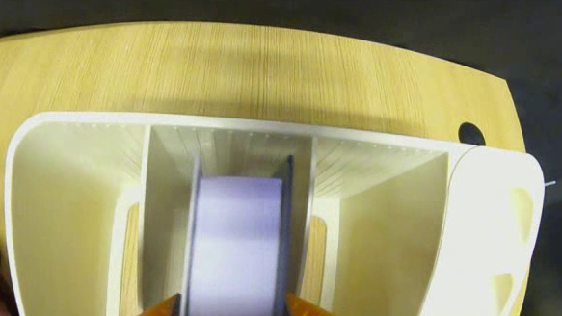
Operator: The white bookshelf at (64, 220) nearer to the lens than the pale wooden table at (199, 71)? Write 1 for yes and 0 for no.
Robot: 1
Operator: Where along the depth axis is the spot at pixel (149, 58), counting from the camera, in inches? Tell me briefly.
Robot: The spot at pixel (149, 58) sits about 13.3 in away.
Operator: Looking at this photo, what's the depth of the spot at pixel (19, 297), in inches? Tell me briefly.
Robot: Close to 4.6 in.
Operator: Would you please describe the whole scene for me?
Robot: A cream plastic holder with upright dividers sits on a pale wooden surface, seen from close above. A pale, flat-faced object is in the middle section, with orange tips showing at the bottom edge of the photo. The area beyond the wooden surface is dark.
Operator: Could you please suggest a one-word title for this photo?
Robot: Compartments
Operator: Work out how far the spot at pixel (63, 171) is from the pale wooden table at (199, 71). Answer in inches. Tell me briefly.
Robot: I get 8.6 in.
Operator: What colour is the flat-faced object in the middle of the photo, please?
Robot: Pale lavender
